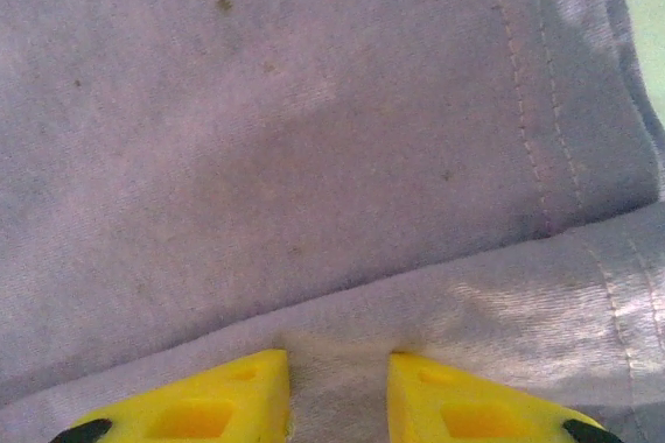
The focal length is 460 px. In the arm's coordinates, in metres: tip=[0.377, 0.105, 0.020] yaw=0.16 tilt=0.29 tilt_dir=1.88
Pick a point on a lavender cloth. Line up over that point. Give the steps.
Lavender cloth: at (249, 118)
Spot straight below the gripper: (339, 372)
Gap right in the picture ≈ -0.018 m
Gap up in the picture ≈ 0.052 m
Picture right, in the arm's axes = (cos(yaw), sin(yaw)) = (cos(0.16), sin(0.16)) = (0.987, 0.159)
Picture up, in the arm's axes = (-sin(yaw), cos(yaw)) = (-0.159, 0.987)
Move = gap right × picture right + gap up × picture up = -0.018 × (0.987, 0.159) + 0.052 × (-0.159, 0.987) = (-0.026, 0.048) m
New position = tip + move = (0.377, 0.105) + (-0.026, 0.048) = (0.351, 0.153) m
Length of the move = √((-0.026)² + 0.048²) = 0.055 m
Lined up to begin with (within 0.02 m)? 0.055 ≥ 0.02, so no
